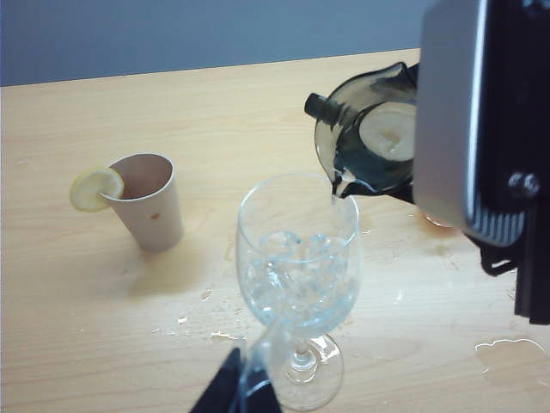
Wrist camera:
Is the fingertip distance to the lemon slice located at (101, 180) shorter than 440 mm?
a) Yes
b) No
a
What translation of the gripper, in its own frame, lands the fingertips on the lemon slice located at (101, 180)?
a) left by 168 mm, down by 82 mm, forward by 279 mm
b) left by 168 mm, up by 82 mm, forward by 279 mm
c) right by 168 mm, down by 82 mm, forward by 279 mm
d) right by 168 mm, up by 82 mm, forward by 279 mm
a
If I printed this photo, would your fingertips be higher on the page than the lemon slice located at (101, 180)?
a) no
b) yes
a
